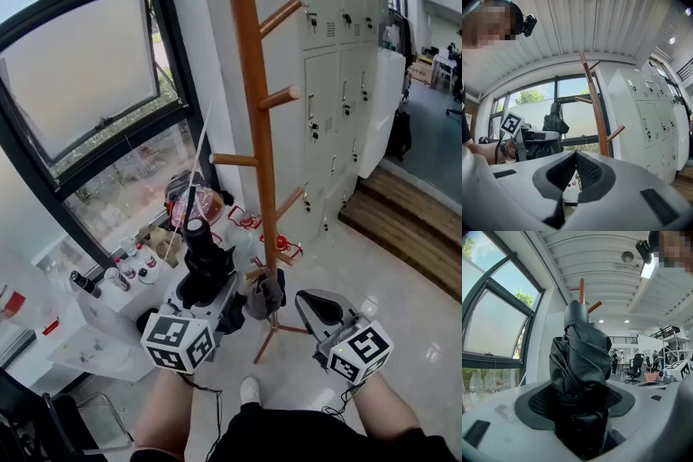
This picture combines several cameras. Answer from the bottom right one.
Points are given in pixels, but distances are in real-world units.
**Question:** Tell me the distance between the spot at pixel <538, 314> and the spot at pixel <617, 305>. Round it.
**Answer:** 226 cm

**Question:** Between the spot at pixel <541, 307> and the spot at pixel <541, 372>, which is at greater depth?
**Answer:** the spot at pixel <541, 307>

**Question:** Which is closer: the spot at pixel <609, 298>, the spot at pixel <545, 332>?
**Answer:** the spot at pixel <545, 332>

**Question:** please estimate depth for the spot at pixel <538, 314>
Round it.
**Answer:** 97 cm

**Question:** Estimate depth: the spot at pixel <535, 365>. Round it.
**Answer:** 80 cm

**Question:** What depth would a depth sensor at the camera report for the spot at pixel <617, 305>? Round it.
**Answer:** 181 cm

